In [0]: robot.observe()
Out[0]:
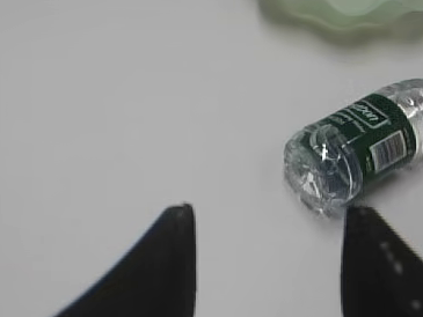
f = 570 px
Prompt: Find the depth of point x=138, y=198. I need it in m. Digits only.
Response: 0.410

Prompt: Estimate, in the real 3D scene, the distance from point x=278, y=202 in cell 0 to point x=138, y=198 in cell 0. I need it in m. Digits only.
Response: 0.099

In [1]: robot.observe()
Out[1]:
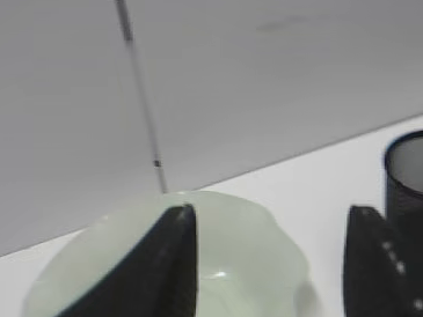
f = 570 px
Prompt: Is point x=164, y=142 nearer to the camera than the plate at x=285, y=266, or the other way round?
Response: plate at x=285, y=266

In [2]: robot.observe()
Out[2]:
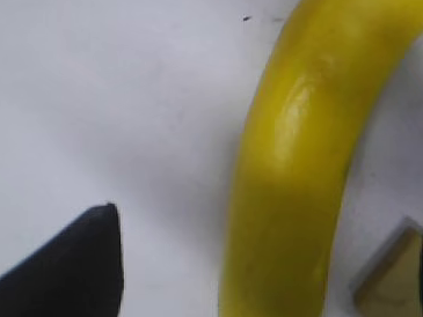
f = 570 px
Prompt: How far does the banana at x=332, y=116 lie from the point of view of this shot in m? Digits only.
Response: 0.166

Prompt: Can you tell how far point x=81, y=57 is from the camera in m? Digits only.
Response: 0.203

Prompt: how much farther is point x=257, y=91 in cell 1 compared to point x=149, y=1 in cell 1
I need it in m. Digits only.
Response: 0.089

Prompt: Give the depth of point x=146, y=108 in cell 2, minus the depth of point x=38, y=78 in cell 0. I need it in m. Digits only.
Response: -0.271

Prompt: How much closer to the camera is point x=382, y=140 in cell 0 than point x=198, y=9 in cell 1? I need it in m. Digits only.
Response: 0.107

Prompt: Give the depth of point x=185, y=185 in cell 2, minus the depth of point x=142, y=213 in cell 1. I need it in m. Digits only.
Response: -0.312

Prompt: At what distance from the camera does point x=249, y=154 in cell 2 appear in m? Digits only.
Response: 0.178

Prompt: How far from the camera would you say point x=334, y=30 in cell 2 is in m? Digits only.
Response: 0.162

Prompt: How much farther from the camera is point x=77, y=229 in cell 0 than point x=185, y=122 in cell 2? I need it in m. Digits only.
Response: 0.192

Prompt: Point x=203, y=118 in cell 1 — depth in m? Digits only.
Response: 0.562

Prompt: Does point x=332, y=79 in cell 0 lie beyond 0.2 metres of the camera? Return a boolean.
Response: True

